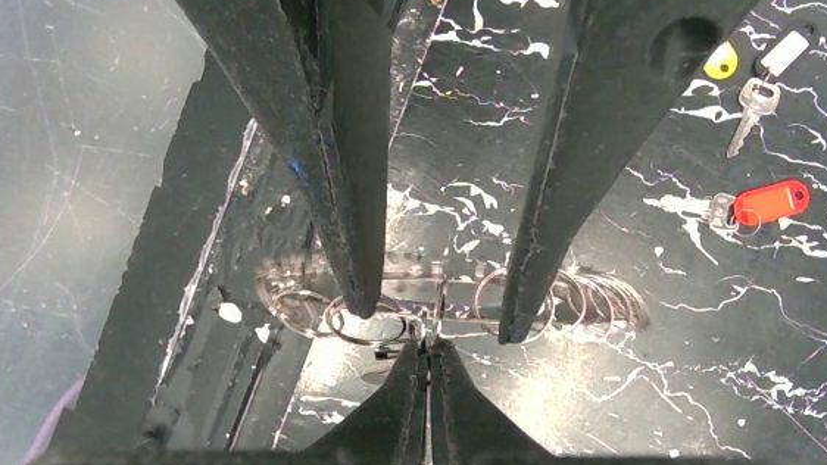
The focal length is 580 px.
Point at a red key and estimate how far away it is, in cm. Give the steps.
Pixel: (764, 205)
Opposite edges: (733, 214), (808, 192)
Size in pixels = √((808 − 733)² + (214 − 192)²) = 78 px
True size ≈ 5.1 cm
Distance = focal length × true size ÷ size in pixels = 580 × 5.1 ÷ 78 = 37.9 cm
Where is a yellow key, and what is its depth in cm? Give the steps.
Pixel: (721, 65)
Opposite edges: (709, 76), (735, 50)
Size in pixels = √((735 − 709)² + (76 − 50)²) = 37 px
True size ≈ 2.4 cm
Distance = focal length × true size ÷ size in pixels = 580 × 2.4 ÷ 37 = 37.6 cm
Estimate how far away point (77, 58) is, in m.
0.42
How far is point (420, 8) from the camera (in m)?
0.40
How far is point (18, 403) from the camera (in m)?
0.43
